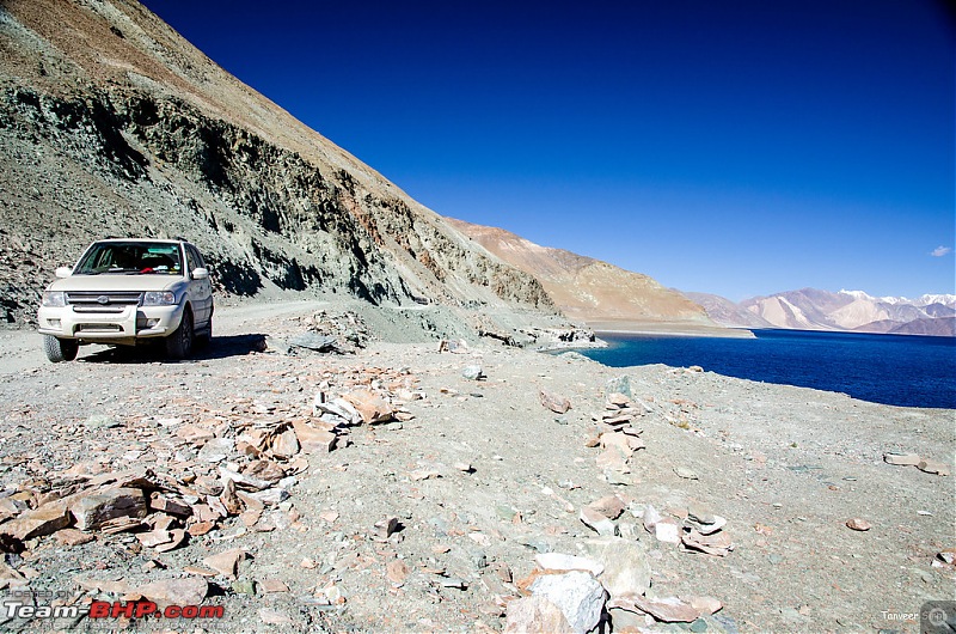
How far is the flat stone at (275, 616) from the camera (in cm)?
312.5
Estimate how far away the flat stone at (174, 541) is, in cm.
374.4
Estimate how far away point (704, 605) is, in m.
4.527
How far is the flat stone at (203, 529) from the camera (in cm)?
400.6
